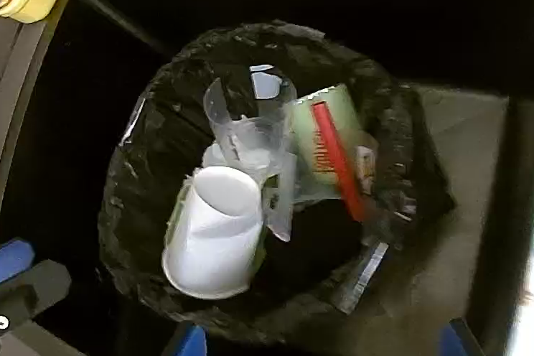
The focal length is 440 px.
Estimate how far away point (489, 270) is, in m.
0.356
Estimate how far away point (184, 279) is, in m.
0.333
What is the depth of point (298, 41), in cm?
31.0
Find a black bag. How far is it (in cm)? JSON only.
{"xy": [166, 139], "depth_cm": 37.5}
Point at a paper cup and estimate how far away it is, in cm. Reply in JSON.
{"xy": [217, 217], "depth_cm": 30.5}
